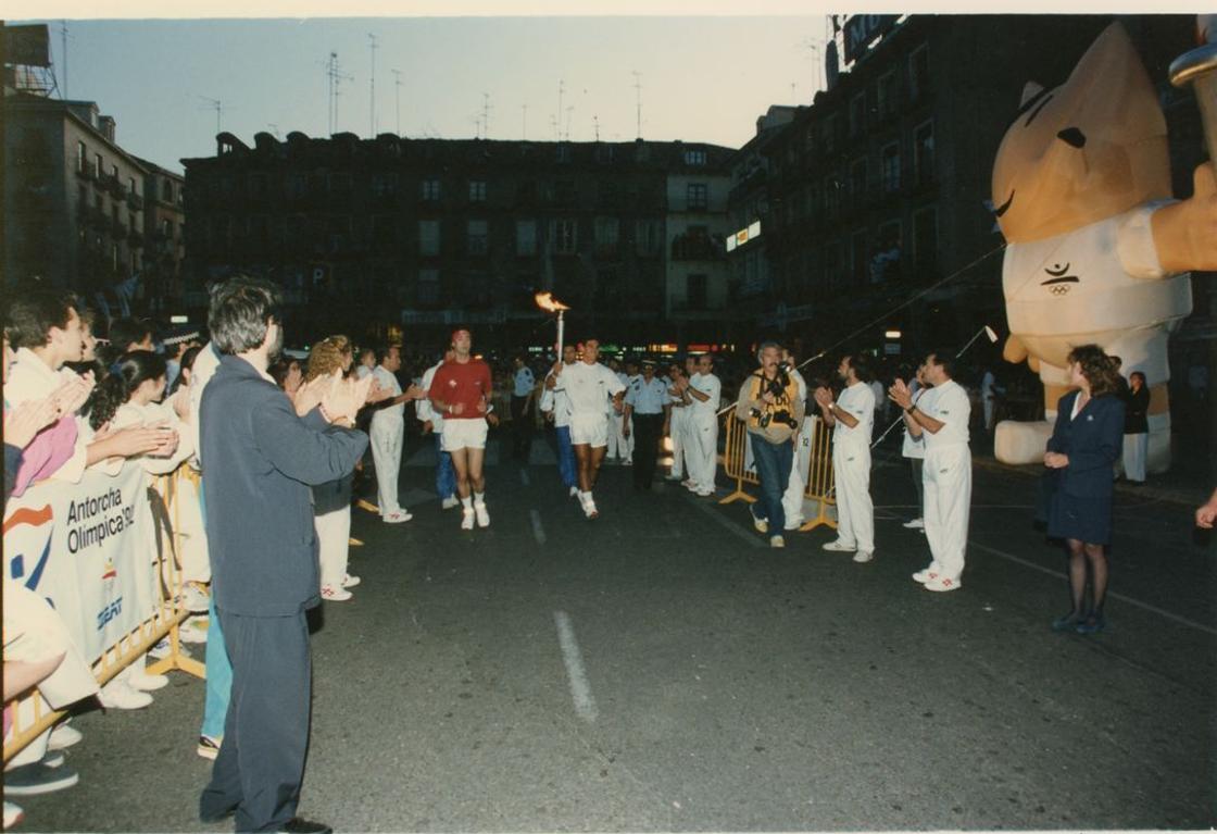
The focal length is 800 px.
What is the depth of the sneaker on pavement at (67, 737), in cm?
384.2
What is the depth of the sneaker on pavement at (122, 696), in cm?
431.2
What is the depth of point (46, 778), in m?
3.44
